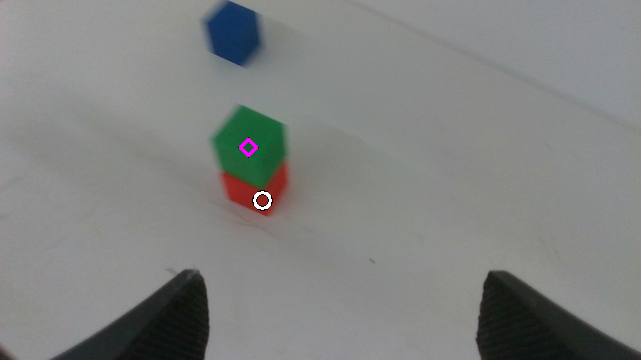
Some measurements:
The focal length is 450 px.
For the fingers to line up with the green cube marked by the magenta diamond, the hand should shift 72 millimetres left.
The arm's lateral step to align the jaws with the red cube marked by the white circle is 68 millimetres left.
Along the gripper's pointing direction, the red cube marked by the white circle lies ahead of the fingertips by 333 millimetres.
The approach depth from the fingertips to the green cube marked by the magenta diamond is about 291 millimetres.
